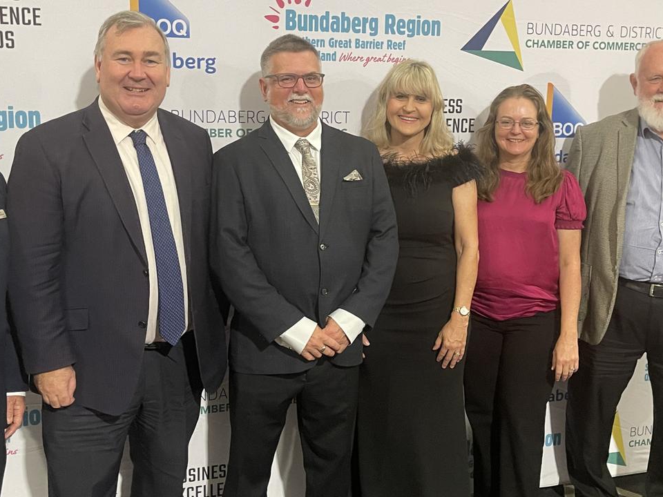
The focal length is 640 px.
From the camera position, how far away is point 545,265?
106 inches

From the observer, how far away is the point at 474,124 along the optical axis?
3116mm

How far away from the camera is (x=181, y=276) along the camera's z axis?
6.94 ft

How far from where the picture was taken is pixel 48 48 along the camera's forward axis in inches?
96.6

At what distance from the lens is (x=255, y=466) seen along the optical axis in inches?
92.8

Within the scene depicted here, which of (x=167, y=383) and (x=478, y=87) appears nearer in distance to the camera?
(x=167, y=383)

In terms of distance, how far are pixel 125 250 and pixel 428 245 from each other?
3.74 feet

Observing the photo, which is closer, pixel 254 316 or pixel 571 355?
pixel 254 316

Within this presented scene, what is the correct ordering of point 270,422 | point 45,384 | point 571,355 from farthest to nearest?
point 571,355
point 270,422
point 45,384

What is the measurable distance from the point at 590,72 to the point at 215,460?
263 centimetres

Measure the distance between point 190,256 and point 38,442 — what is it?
4.17 feet

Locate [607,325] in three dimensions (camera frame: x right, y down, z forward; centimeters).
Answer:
(120, 34, 284)

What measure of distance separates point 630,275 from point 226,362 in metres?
1.76

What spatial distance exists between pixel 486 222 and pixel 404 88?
64cm

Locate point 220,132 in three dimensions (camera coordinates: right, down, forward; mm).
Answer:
(-473, -496, 2734)

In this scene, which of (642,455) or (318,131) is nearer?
(318,131)

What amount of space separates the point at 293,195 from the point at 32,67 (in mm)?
1178

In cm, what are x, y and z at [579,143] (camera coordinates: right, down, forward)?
(112, -48, 295)

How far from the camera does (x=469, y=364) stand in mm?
2734

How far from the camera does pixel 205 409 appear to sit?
2.92m

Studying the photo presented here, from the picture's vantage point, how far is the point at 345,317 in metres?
2.22

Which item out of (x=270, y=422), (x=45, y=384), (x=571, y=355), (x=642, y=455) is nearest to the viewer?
(x=45, y=384)

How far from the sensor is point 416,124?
2545mm
